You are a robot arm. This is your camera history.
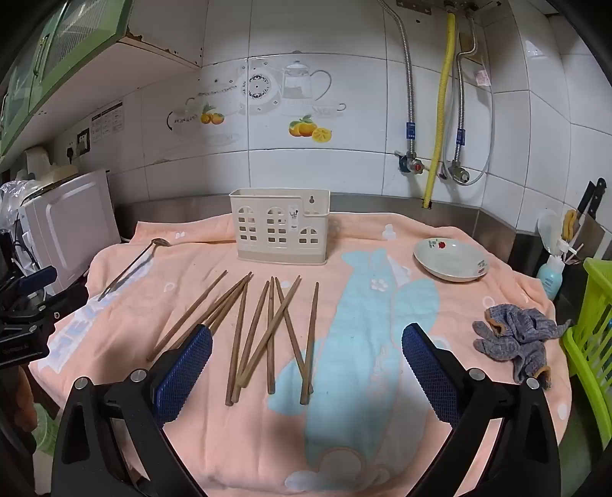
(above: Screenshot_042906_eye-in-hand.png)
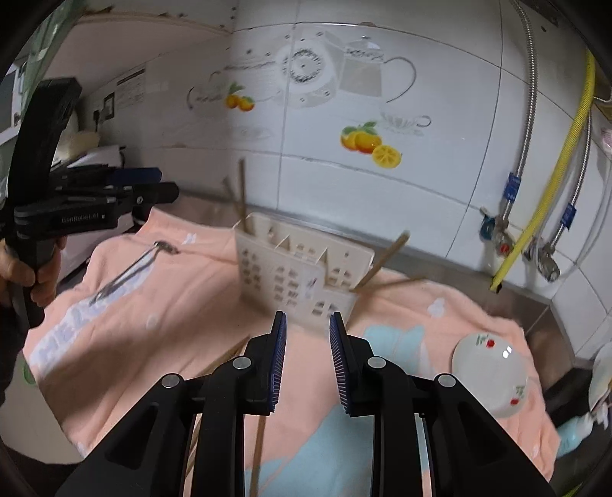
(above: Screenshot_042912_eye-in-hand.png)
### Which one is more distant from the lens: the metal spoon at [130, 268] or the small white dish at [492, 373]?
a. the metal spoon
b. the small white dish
a.

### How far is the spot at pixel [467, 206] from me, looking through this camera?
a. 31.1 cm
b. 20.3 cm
a.

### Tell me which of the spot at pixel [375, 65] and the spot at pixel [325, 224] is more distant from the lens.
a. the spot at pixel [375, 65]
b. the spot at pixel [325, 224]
b.

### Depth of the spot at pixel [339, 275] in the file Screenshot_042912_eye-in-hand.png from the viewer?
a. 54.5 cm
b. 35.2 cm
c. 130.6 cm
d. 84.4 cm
b.

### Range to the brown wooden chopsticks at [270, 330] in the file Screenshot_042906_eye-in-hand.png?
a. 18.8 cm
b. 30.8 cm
b.

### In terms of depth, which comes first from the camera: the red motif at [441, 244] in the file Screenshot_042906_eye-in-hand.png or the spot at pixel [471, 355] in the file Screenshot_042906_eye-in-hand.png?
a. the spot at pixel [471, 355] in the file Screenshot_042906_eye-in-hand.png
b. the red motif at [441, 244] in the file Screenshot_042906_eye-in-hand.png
a.

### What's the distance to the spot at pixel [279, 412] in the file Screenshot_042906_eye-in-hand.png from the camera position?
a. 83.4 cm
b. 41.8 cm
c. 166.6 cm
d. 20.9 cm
d.

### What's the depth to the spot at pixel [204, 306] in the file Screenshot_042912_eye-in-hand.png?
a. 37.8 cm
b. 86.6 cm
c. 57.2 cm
a.

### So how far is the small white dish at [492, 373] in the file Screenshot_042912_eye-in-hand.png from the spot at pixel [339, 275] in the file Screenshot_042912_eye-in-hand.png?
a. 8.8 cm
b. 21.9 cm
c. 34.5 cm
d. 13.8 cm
c.

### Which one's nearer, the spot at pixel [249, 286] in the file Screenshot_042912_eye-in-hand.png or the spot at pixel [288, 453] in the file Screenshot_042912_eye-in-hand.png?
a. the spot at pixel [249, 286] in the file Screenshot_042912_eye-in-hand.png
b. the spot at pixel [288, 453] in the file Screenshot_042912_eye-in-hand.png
b.

